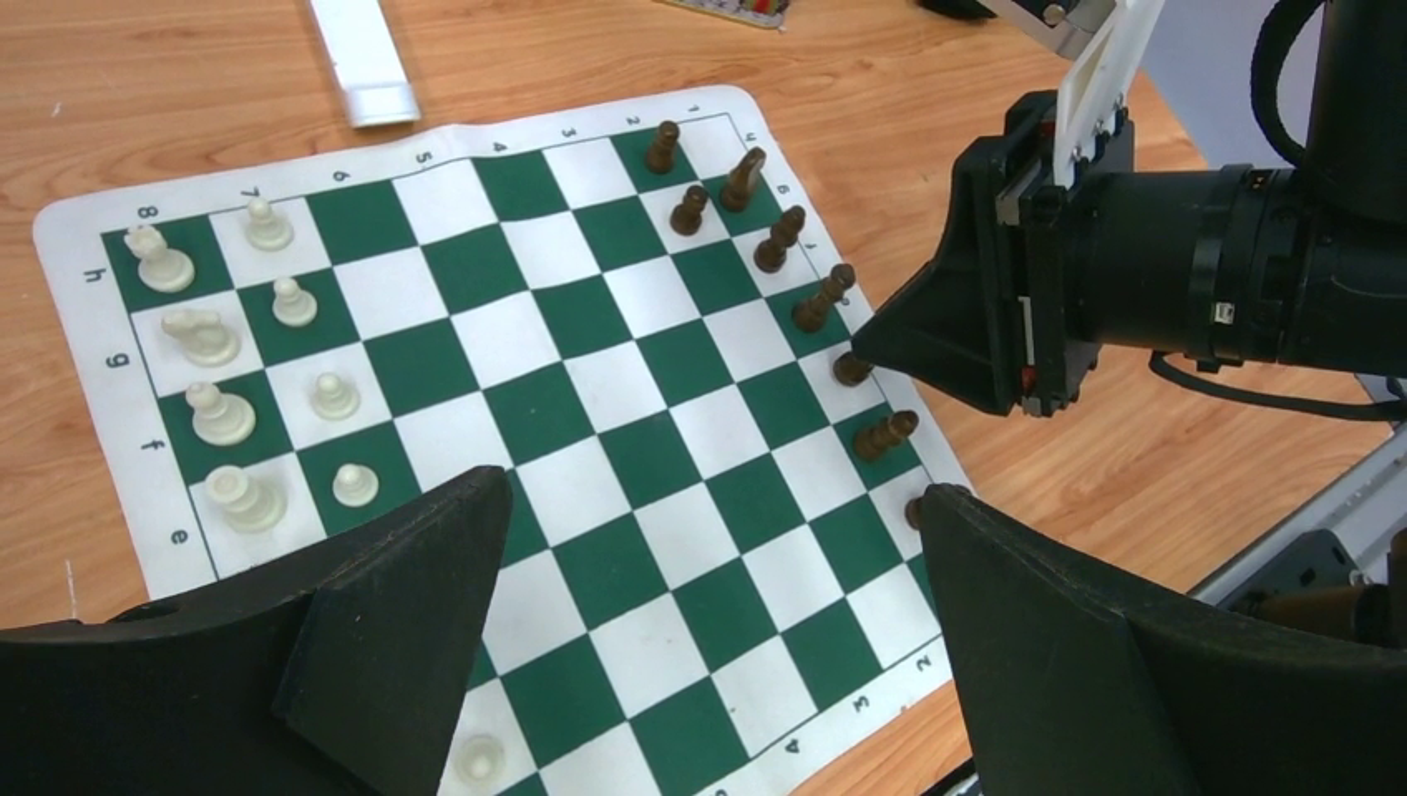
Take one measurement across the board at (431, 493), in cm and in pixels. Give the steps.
Actual span ≈ 34.0 cm
Edge pixels: (136, 550), (920, 401)
Apparent span = √((920 - 136)² + (550 - 401)²) = 798 px
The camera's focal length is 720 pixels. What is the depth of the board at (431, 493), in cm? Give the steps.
Distance from the camera = focal length × actual span / apparent span = 720 × 34.0 / 798 = 30.7 cm
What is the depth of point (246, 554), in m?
0.258
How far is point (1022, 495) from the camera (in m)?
0.378
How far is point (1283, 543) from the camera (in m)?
0.425
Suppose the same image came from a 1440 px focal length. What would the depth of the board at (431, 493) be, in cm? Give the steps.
Distance from the camera = focal length × actual span / apparent span = 1440 × 34.0 / 798 = 61.4 cm
